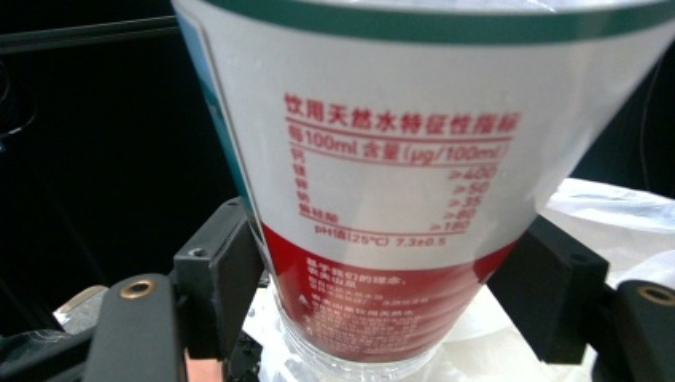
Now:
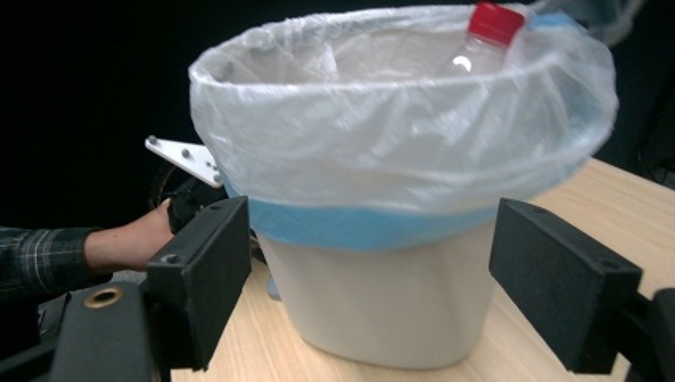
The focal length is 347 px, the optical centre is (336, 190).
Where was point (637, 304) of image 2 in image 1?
on the gripper
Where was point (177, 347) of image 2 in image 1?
on the gripper
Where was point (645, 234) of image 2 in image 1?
out of view
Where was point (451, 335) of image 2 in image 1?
out of view
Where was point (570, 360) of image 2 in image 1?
on the gripper
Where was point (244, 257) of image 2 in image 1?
on the gripper
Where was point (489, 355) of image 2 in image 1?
out of view
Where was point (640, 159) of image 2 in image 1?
out of view
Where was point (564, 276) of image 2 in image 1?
on the gripper
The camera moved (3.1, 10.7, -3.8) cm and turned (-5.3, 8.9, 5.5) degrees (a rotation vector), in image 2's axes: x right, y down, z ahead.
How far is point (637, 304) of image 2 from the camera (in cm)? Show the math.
Same point in image 1: it moves with the camera, so can't triangulate
Estimated depth ≈ 6.5 cm
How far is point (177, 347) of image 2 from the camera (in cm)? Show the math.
Same point in image 1: it moves with the camera, so can't triangulate
Estimated depth ≈ 6.8 cm
